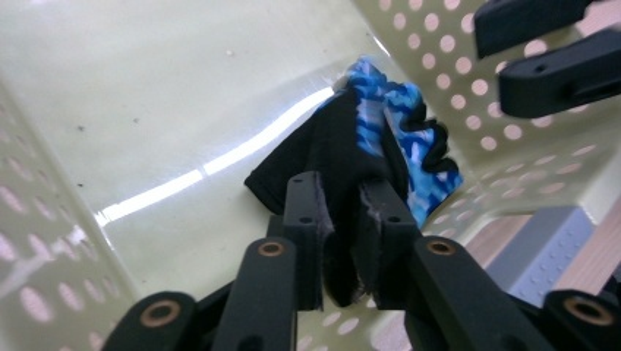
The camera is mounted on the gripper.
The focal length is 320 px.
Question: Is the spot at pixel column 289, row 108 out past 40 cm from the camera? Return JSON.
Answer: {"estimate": false}

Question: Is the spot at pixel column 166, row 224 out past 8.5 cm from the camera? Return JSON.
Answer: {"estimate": true}

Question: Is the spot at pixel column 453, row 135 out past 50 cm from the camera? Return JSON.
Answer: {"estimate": false}

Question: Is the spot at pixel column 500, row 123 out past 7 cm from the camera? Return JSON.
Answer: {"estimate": true}

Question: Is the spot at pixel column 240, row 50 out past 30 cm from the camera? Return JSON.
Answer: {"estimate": false}

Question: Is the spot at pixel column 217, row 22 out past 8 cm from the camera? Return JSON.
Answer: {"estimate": true}

